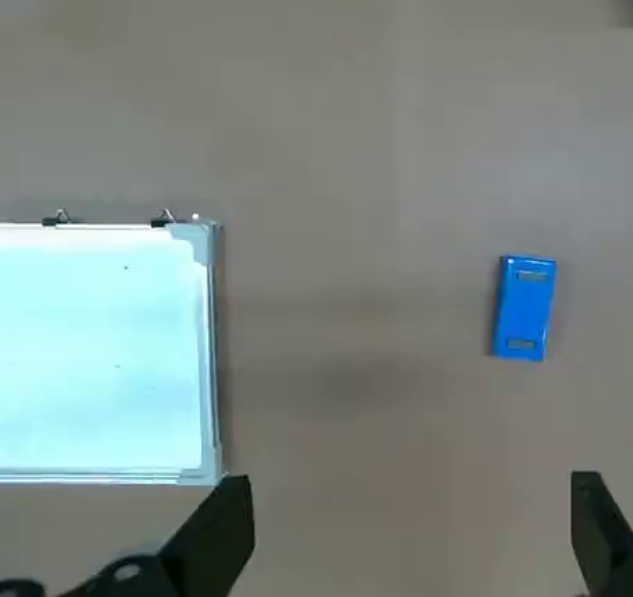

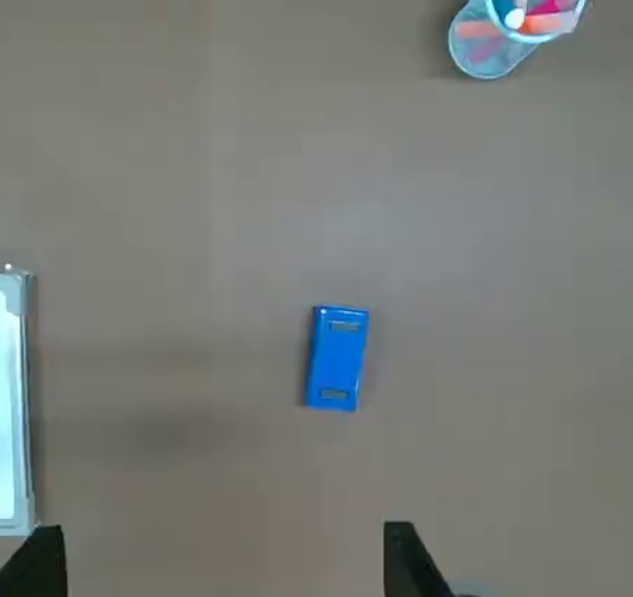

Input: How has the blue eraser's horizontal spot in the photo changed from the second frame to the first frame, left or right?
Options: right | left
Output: right
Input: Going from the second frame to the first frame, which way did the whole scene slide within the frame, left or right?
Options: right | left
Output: right
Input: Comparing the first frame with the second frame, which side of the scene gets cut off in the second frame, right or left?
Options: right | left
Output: left
